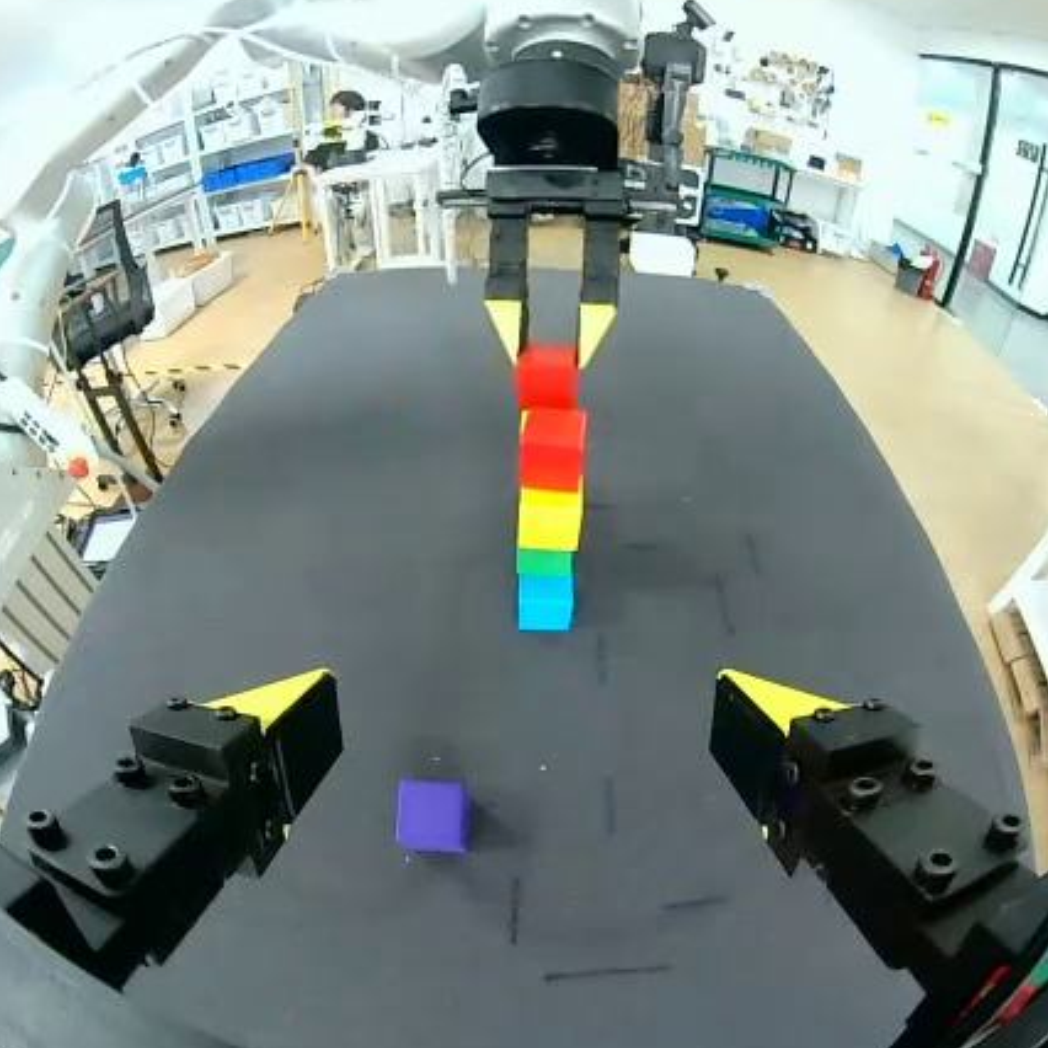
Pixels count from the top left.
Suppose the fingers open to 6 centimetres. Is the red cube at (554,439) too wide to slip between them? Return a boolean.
False
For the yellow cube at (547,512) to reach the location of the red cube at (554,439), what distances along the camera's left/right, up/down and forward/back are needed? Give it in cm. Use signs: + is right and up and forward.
0.3, 3.5, -1.6
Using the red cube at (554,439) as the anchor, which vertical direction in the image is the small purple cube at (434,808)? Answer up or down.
down
